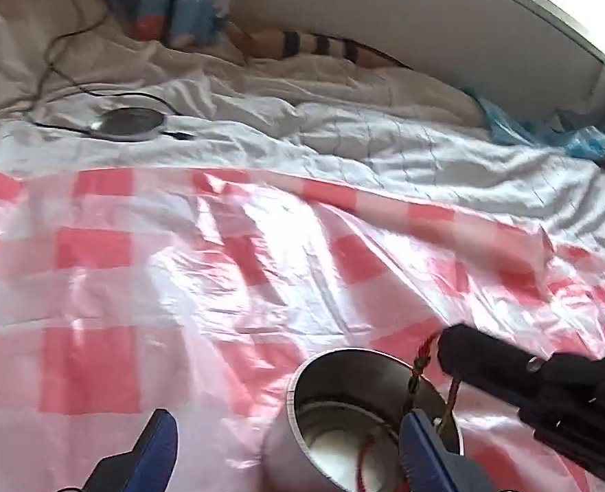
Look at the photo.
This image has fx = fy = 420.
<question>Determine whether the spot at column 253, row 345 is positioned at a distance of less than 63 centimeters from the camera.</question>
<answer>yes</answer>
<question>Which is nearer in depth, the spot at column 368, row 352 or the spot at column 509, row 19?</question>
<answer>spot at column 368, row 352</answer>
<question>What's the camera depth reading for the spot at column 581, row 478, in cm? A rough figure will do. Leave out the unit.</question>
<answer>23</answer>
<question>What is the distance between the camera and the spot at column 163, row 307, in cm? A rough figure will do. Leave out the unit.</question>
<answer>25</answer>
